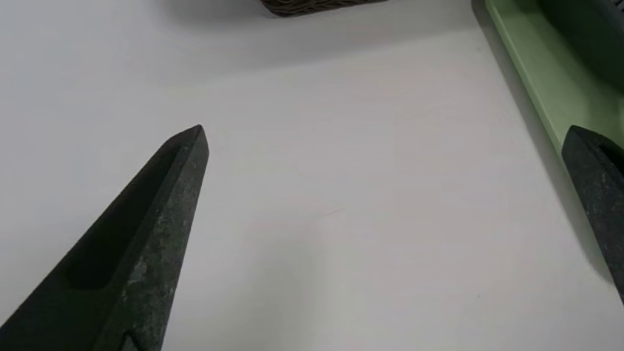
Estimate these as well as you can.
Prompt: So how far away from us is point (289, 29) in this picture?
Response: Approximately 36.8 cm.

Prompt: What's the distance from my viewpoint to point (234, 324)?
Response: Approximately 27.1 cm.

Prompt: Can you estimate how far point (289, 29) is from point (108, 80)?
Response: Approximately 14.0 cm.

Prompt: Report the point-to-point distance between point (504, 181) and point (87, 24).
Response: Approximately 34.0 cm.

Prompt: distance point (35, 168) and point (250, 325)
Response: Approximately 18.4 cm.

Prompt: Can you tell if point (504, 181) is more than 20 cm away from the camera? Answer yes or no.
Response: Yes.

